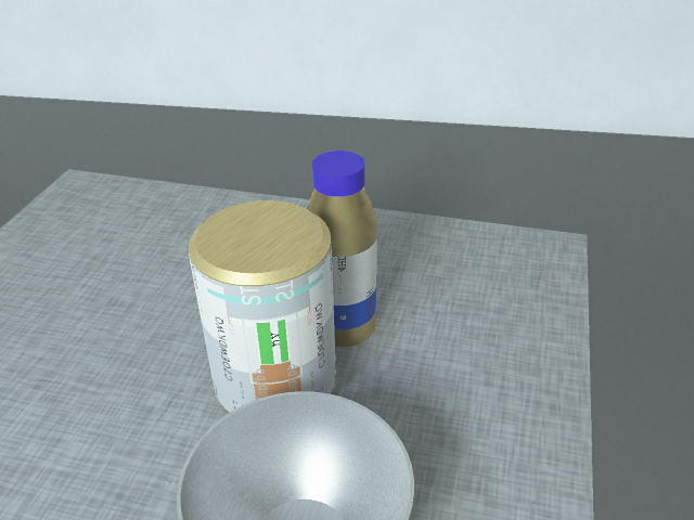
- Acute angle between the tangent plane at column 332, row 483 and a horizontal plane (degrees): 46
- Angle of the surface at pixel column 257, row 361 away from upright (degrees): 0
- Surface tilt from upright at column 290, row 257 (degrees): 90
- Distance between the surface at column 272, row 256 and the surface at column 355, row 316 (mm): 107
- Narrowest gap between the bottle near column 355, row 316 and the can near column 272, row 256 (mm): 6
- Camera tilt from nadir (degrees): 53
